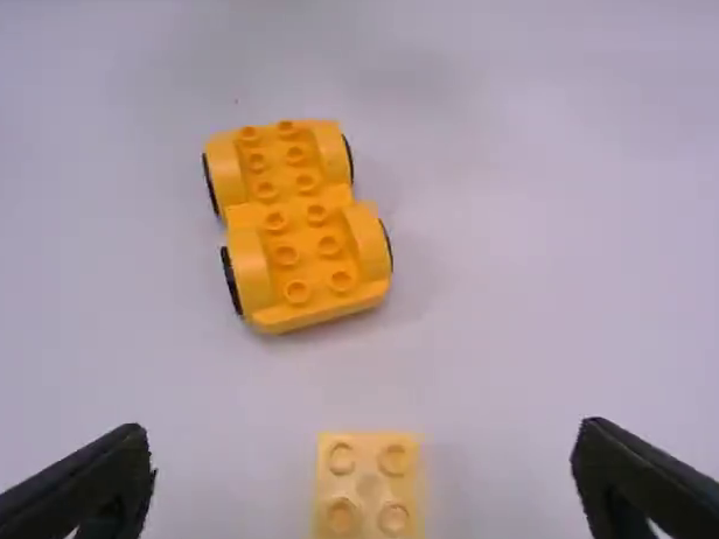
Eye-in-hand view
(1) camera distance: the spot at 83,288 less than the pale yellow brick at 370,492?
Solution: no
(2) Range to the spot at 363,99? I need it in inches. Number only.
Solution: 10.0
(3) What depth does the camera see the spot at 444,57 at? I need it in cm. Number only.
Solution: 28.1
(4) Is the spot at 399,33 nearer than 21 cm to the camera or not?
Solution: no
